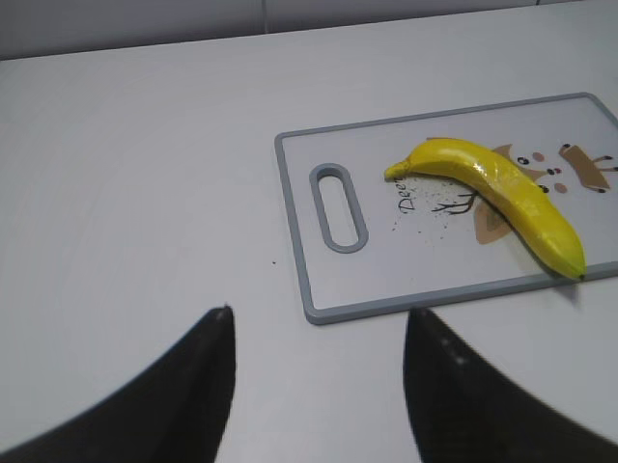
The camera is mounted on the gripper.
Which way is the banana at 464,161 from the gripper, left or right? right
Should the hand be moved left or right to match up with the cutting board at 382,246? right
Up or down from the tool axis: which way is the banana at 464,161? down
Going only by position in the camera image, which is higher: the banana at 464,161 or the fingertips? the banana at 464,161
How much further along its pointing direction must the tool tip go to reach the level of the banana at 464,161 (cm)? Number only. 32.6
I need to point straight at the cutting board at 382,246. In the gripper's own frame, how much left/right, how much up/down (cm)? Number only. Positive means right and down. [5.8, 9.5]
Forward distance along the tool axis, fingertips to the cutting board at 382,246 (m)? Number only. 0.277
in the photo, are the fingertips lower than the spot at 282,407 no
